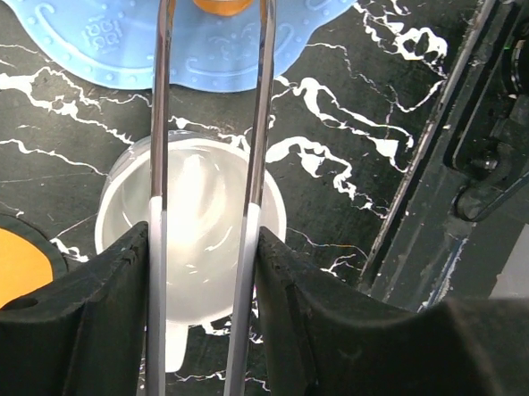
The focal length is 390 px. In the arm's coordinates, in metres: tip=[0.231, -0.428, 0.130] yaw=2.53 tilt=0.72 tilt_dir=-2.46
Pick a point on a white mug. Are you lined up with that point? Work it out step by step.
White mug: at (214, 219)
Spot straight below the gripper: (174, 193)
Gap right in the picture ~ 0.021 m
Gap up in the picture ~ -0.014 m
Picture right, in the arm's axes = (cos(yaw), sin(yaw)) = (cos(2.53), sin(2.53)) = (-0.819, 0.574)
Picture up, in the arm's axes = (-sin(yaw), cos(yaw)) = (-0.574, -0.819)
Move = gap right * picture right + gap up * picture up = 0.021 * (-0.819, 0.574) + (-0.014) * (-0.574, -0.819) = (-0.009, 0.024) m
Target = tip + move = (0.231, -0.428) + (-0.009, 0.024) = (0.222, -0.404) m
Length of the move = sqrt((-0.009)**2 + 0.024**2) = 0.026 m
Lined up (within 0.02 m)? 0.026 >= 0.02, so no
